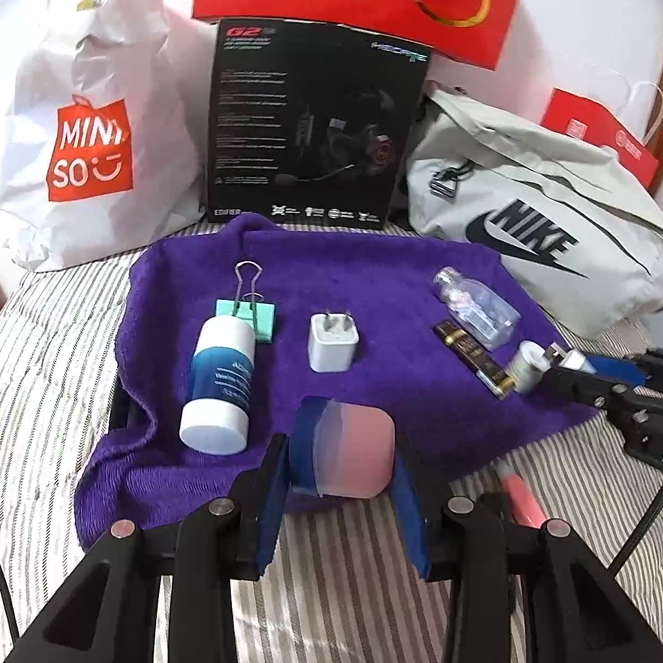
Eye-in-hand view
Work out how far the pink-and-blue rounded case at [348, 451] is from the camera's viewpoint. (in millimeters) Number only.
108
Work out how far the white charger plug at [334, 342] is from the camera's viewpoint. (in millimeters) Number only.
203
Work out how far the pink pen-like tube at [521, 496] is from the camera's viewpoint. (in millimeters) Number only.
174
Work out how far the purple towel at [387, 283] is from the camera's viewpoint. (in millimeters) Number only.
302
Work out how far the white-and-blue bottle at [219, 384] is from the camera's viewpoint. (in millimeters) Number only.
162
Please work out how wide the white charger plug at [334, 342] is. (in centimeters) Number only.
3.1
